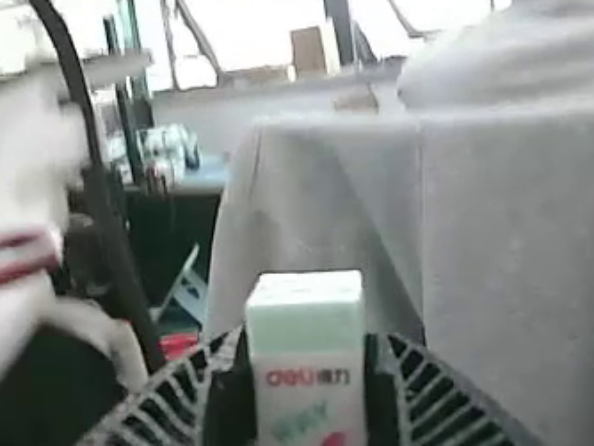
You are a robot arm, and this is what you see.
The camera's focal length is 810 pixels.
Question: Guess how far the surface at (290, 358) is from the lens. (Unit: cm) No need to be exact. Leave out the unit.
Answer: 13

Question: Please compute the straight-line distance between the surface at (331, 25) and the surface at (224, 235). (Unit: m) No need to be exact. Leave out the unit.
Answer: 2.33

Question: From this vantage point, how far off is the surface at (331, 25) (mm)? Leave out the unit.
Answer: 2909

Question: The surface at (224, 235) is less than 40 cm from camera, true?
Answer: nope

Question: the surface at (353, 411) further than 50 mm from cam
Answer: yep

